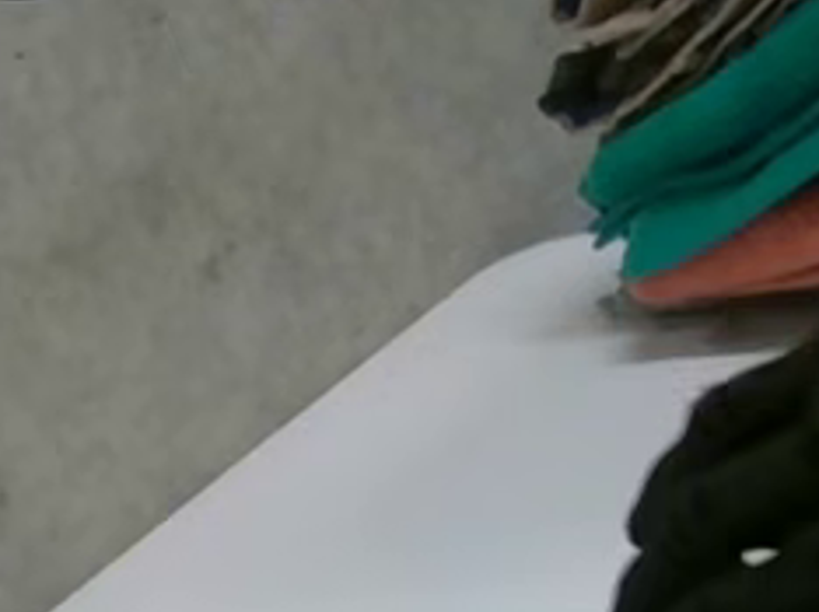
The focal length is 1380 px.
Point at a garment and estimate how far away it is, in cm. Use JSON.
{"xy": [757, 131], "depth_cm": 56.3}
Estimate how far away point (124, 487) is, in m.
0.777
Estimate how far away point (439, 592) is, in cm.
53.9
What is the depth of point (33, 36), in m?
0.746
